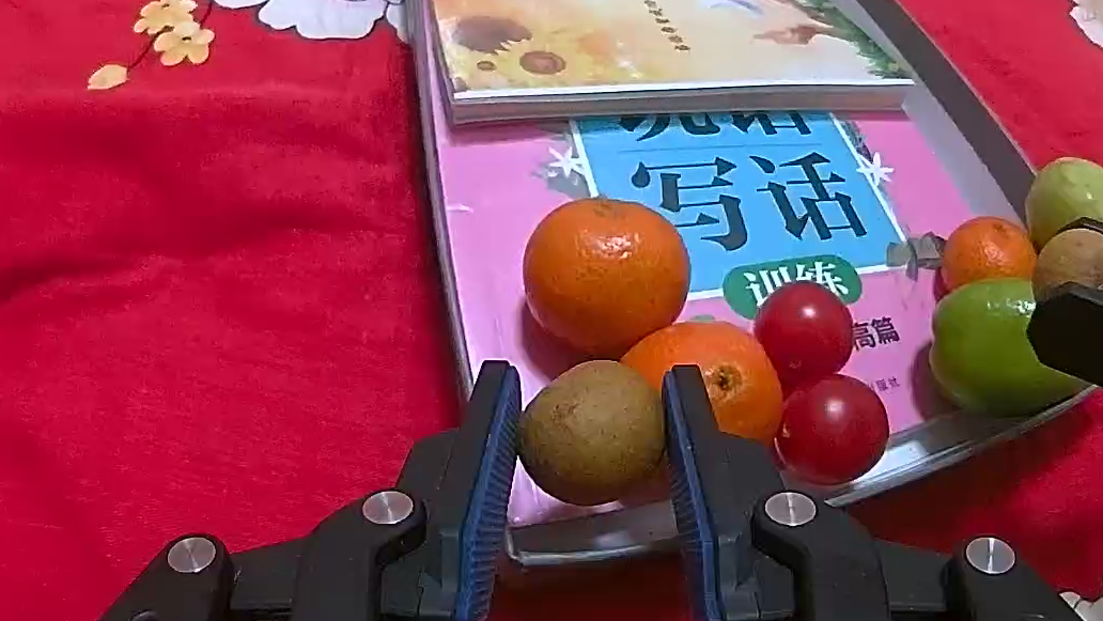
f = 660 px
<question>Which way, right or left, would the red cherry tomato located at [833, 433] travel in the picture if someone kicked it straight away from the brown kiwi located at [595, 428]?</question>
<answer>right</answer>
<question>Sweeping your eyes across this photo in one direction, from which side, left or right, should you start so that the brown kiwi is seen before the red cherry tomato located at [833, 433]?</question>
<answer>left</answer>
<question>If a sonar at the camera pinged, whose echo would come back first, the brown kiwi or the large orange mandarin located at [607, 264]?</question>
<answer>the brown kiwi</answer>
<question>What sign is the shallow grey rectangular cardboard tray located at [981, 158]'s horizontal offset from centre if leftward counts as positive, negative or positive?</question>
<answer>negative</answer>
